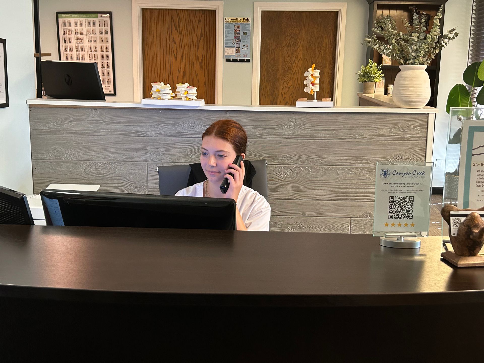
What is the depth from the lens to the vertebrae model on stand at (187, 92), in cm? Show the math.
Edges: (175, 92), (197, 92)
Physical size across the view: about 13.0 cm
Size in pixels = 197 - 175 = 22 px
Focal length: about 460 px
Distance = focal length * physical size / size in pixels = 460 * 13.0 / 22 = 271.8 cm
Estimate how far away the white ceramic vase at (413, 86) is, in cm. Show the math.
Edges: (411, 65), (411, 108)
Physical size across the view: about 25.1 cm
Size in pixels = 108 - 65 = 43 px
Distance = focal length * physical size / size in pixels = 460 * 25.1 / 43 = 268.5 cm
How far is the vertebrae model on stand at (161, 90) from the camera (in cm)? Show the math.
Edges: (151, 93), (174, 93)
Physical size across the view: about 13.5 cm
Size in pixels = 174 - 151 = 23 px
Distance = focal length * physical size / size in pixels = 460 * 13.5 / 23 = 270.0 cm
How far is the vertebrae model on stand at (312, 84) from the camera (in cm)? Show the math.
Edges: (314, 63), (313, 100)
Physical size across the view: about 22.6 cm
Size in pixels = sqrt((314 - 313)^2 + (100 - 63)^2) = 37 px
Distance = focal length * physical size / size in pixels = 460 * 22.6 / 37 = 281.0 cm
